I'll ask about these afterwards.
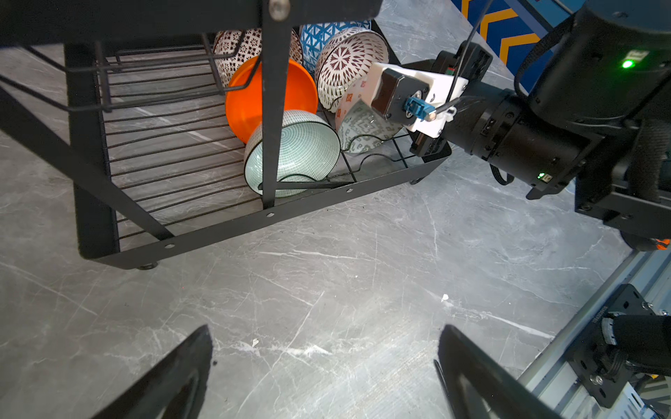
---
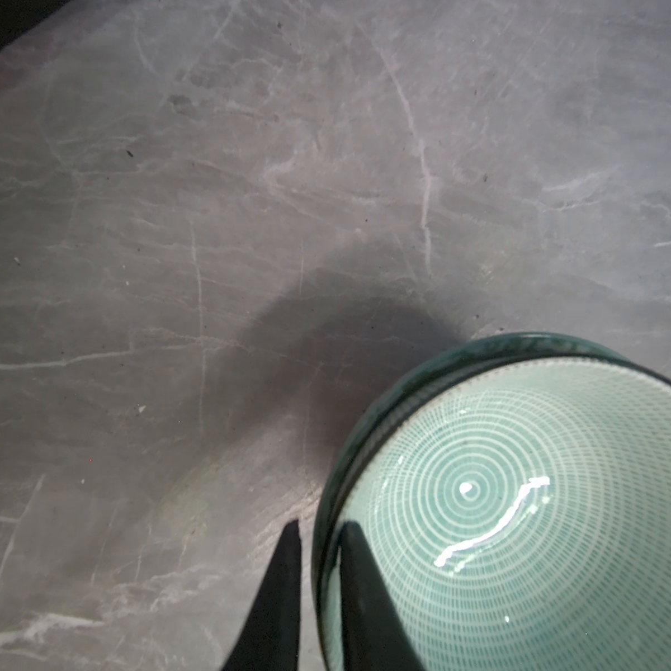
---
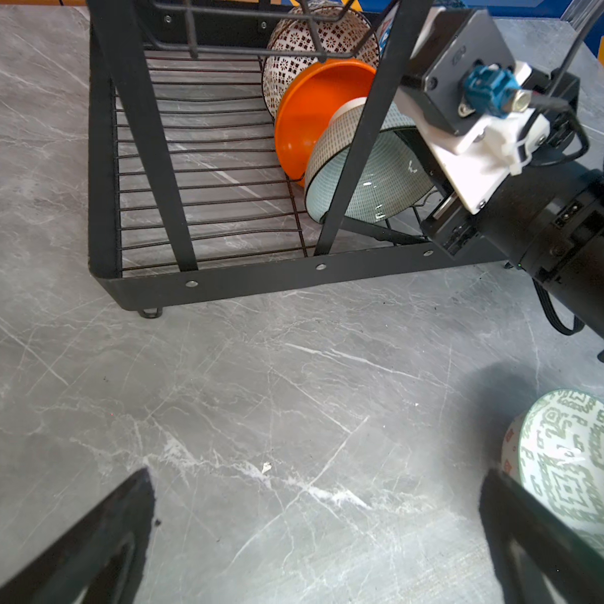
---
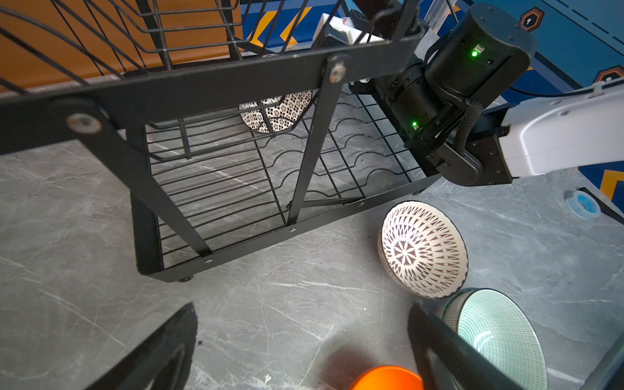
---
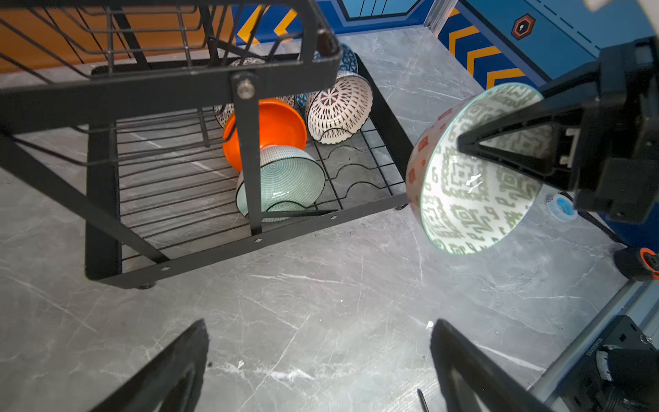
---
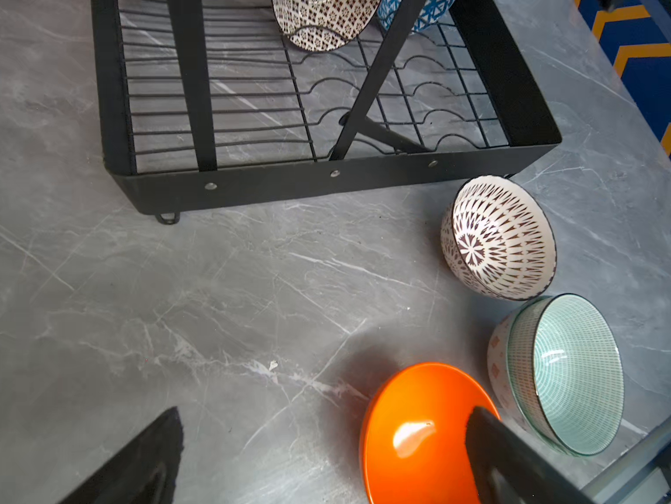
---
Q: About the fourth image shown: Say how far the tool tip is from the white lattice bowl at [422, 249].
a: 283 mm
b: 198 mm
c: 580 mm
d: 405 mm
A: a: 283 mm
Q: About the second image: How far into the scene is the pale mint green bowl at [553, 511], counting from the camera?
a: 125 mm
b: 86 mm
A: a: 125 mm
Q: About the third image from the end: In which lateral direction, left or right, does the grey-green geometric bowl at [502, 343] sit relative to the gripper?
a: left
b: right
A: b: right
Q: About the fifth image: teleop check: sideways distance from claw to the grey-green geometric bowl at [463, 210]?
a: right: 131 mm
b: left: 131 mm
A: a: right: 131 mm
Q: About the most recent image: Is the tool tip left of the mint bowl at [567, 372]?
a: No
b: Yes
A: b: Yes
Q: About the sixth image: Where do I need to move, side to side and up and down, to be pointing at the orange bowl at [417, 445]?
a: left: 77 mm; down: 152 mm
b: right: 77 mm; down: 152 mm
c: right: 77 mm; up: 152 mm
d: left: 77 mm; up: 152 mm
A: b: right: 77 mm; down: 152 mm
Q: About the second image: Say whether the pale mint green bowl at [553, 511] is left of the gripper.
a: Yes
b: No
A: b: No
